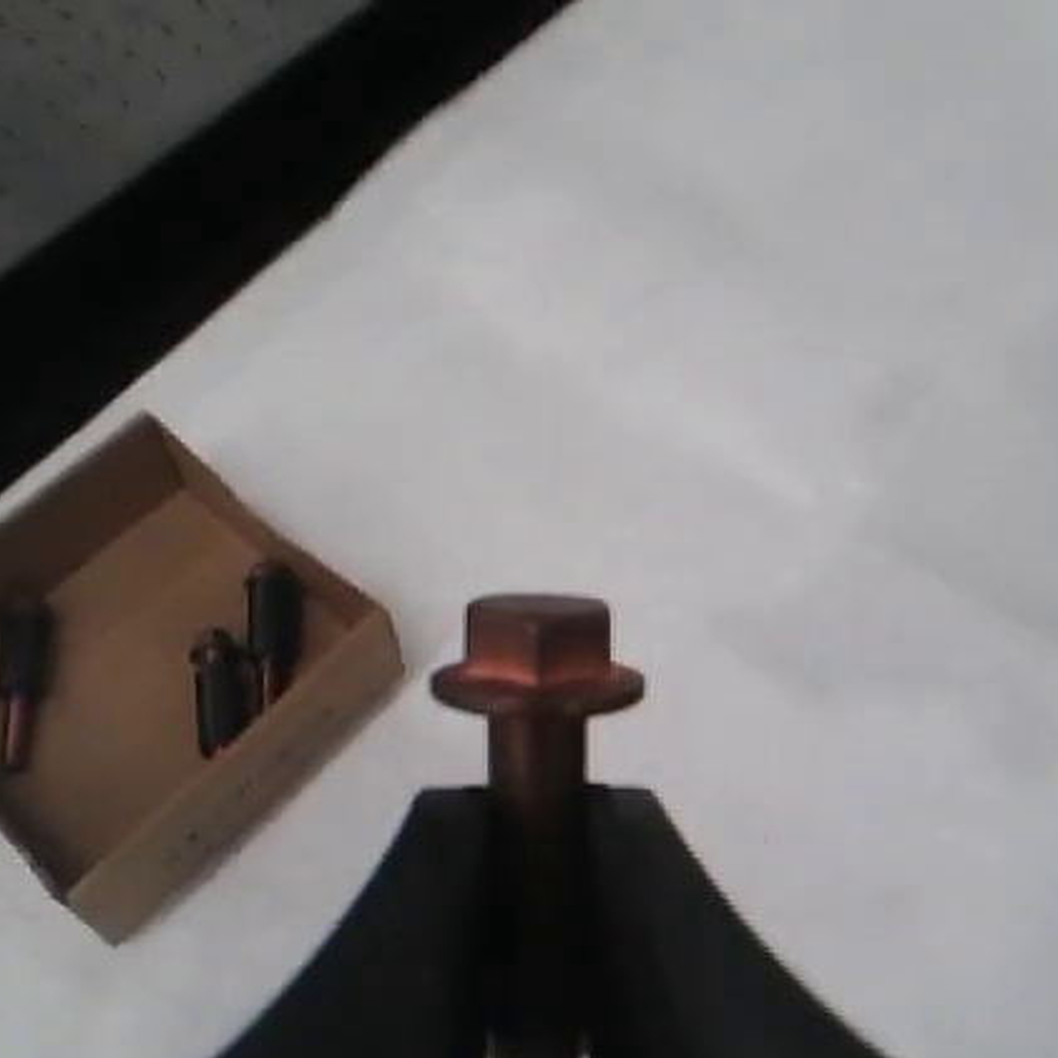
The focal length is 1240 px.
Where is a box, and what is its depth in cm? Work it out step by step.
Location: (262, 765)
Edges: (5, 519), (271, 810)
Size in the image = sqrt((271 - 5)^2 + (810 - 519)^2) = 394 px
Real size ≈ 15.8 cm
Distance from the camera = focal length * real size / size in the image = 1240 * 15.8 / 394 = 49.7 cm
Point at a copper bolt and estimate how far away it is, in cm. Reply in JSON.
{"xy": [536, 672], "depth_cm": 10.9}
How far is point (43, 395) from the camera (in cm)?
59.0
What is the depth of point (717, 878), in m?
0.46
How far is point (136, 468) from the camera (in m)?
0.53
